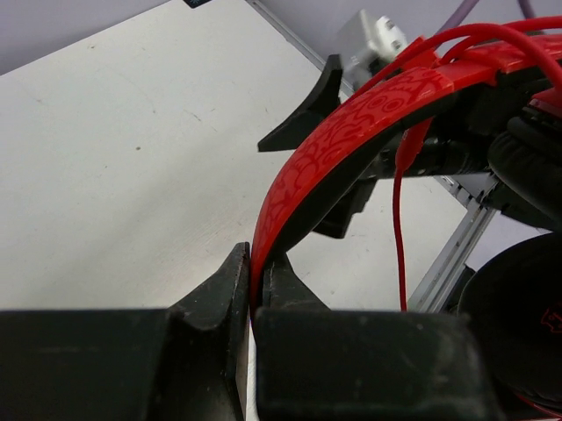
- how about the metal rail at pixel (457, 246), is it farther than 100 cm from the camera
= No
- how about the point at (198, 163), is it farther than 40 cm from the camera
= Yes
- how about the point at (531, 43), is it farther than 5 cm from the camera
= Yes
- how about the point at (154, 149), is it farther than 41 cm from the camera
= Yes
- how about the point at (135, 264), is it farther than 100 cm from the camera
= No
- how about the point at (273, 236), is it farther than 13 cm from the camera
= No
